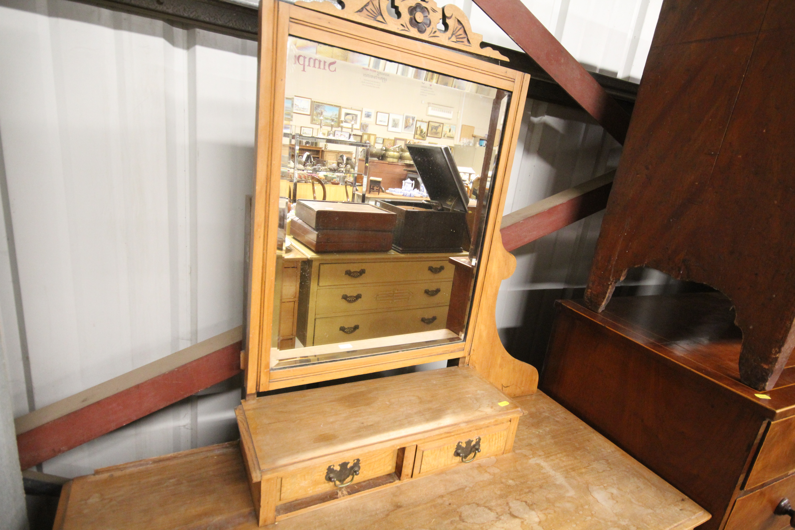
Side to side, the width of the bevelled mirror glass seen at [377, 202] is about 41.9 centimeters.
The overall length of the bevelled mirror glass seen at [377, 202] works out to 60.0 centimeters.
